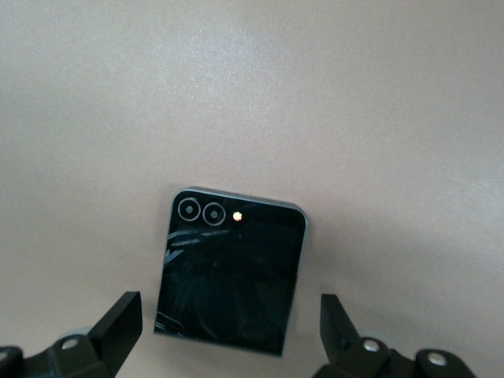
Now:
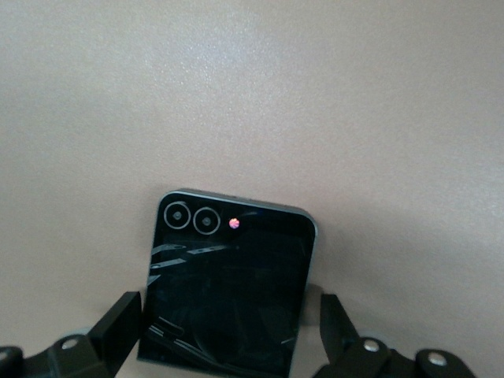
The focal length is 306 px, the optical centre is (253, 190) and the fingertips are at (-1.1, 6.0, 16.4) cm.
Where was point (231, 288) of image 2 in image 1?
[235, 271]
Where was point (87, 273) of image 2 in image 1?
[108, 261]
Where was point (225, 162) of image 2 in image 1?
[229, 164]
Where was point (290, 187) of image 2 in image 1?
[284, 186]
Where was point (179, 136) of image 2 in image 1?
[189, 142]
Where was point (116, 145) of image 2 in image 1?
[135, 149]
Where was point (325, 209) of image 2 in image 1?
[315, 205]
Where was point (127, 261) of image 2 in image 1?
[144, 249]
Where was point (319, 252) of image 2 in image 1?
[309, 240]
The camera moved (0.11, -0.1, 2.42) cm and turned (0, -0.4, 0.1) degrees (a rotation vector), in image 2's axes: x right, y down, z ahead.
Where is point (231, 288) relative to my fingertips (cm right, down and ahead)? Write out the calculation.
Same point in image 1: (235, 271)
Lens distortion: small
With the camera's turn undone = (235, 271) rotated by (0, 0.4, -0.1) degrees = (237, 271)
Disparity in y = 271 − 288 = -17 px
Pixels from centre = 271 − 190 = 81 px
Depth = (focal length × move down − pixels from centre × move ahead) ÷ disparity = (306 × (-0.1) − 81 × 2.42) ÷ (-17) = (-30.6 − 196.02) ÷ (-17) = -226.62 ÷ (-17) = 13.3 cm
Right of the camera = (x − centre x) × depth ÷ focal length = (231 − 253) × 13.3 ÷ 306 = -1.0 cm
Down from the camera = (y − centre y) × depth ÷ focal length = (288 − 190) × 13.3 ÷ 306 = 4.3 cm
From the fingertips = (right, down, depth) − fingertips = (-1.0, 4.3, 13.3) − (-1.1, 6.0, 16.4) = (0.1, -1.7, -3.1) cm
Between the fingers? no
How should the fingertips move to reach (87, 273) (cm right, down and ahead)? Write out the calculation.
Same point in image 1: (108, 261)
Lens distortion: small
With the camera's turn undone = (108, 261) rotated by (0, 0.4, -0.1) degrees = (111, 261)
Disparity in x = 111 − 87 = 24 px
Pixels from centre = 111 − 253 = -142 px
Depth = (focal length × move right − pixels from centre × move ahead) ÷ disparity = (306 × 0.11 − (-142) × 2.42) ÷ 24 = (33.66 − (-343.64)) ÷ 24 = 377.3 ÷ 24 = 15.7 cm
Right of the camera ≈ -8.6 cm
Down from the camera ≈ 4.4 cm
From the fingertips = (right, down, depth) − fingertips = (-8.6, 4.4, 15.7) − (-1.1, 6.0, 16.4) = (-7.5, -1.6, -0.7) cm
Between the fingers? no
